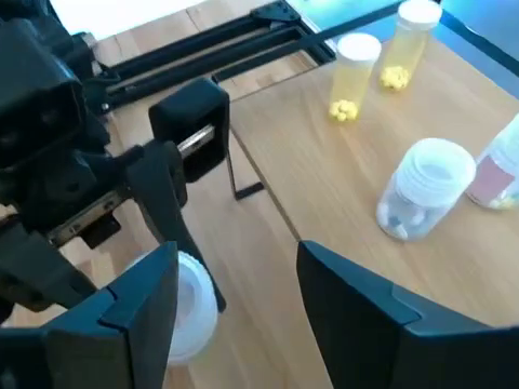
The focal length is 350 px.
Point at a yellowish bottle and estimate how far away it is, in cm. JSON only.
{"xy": [358, 44], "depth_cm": 22.1}
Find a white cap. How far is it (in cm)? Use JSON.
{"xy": [417, 22], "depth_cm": 22.9}
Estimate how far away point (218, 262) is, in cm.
37.9
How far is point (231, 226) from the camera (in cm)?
39.9
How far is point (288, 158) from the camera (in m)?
0.26
